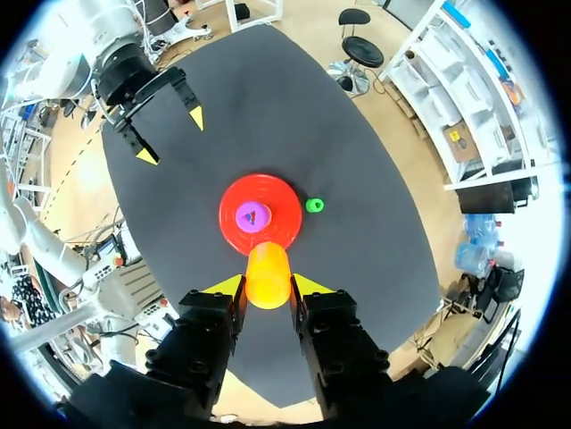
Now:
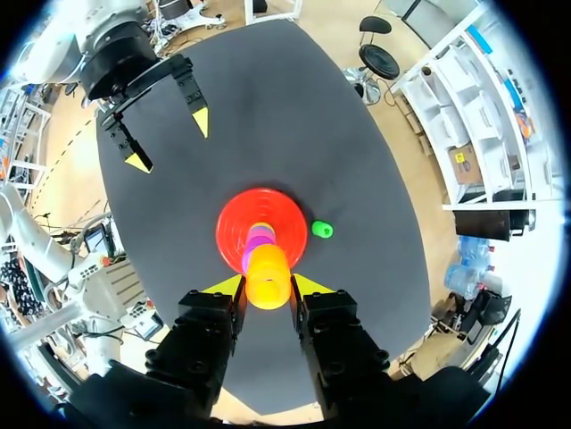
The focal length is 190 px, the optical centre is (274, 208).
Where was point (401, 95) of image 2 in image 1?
[389, 82]
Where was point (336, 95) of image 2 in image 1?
[318, 85]
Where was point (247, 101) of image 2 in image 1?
[237, 100]
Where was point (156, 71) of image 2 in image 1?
[157, 81]
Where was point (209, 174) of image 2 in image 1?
[209, 167]
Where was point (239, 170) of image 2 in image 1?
[235, 160]
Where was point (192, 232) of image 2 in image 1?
[197, 220]
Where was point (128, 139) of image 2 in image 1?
[137, 138]
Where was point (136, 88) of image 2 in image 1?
[142, 96]
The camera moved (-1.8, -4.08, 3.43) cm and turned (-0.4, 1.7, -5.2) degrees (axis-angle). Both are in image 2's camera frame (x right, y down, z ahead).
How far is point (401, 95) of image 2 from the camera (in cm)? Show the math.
Match in image 1: (389, 82)
Lens distortion: too large to triangulate
Depth ~ 110.9 cm
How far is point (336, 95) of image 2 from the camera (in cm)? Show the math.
Match in image 1: (318, 85)
Lens distortion: too large to triangulate
Depth ~ 36.6 cm
